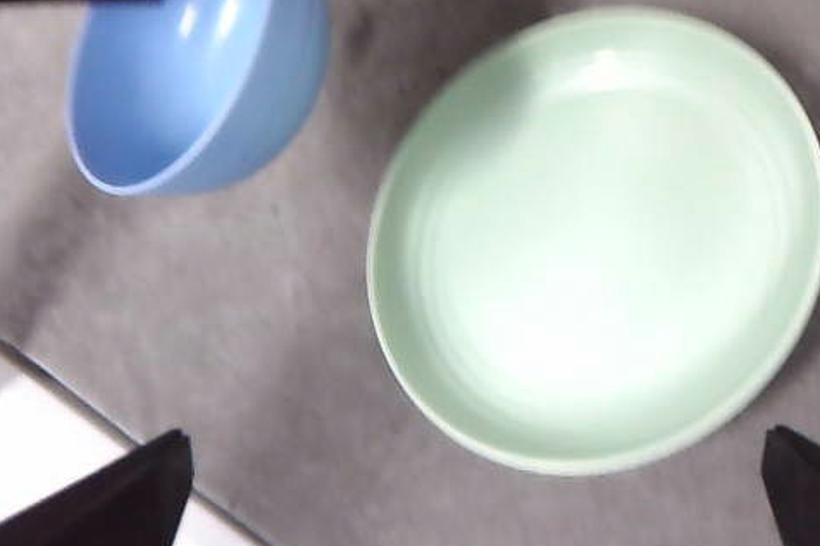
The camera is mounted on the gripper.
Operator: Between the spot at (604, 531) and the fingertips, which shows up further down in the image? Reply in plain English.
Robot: The spot at (604, 531) is further down in the image.
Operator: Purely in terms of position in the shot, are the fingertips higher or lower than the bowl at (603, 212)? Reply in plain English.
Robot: In the shot, the fingertips appear lower than the bowl at (603, 212).
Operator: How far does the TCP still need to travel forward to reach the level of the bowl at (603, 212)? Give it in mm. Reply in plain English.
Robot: The fingertips would come level with the bowl at (603, 212) after a forward move of 220 mm.
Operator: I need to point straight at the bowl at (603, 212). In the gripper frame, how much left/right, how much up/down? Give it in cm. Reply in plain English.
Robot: In the end effector's frame, pointing the fingers straight at the bowl at (603, 212) calls for a shift of 5.5 cm to the right and 2.8 cm down.
